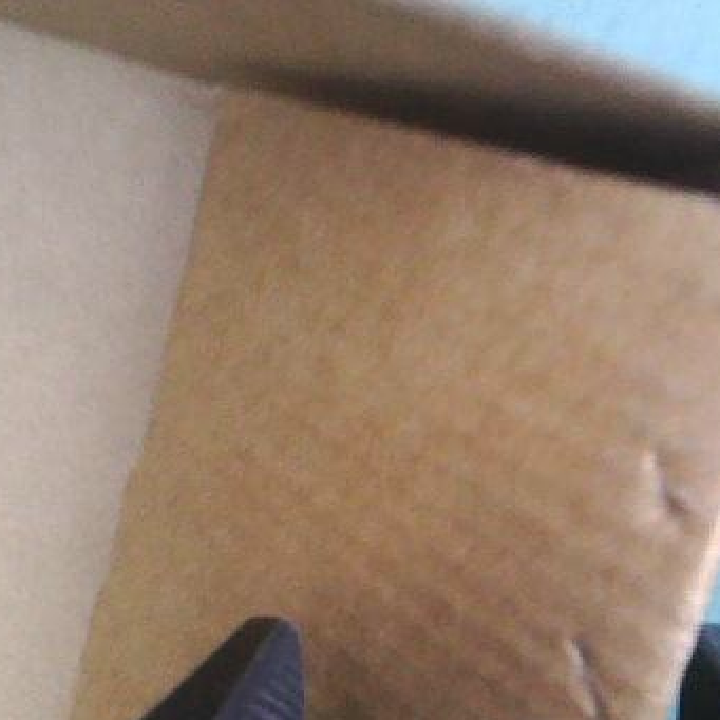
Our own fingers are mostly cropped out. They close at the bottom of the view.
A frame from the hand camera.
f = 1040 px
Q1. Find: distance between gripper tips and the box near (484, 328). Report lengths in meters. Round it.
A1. 0.04

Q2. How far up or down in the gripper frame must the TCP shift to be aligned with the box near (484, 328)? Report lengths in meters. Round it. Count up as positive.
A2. 0.04

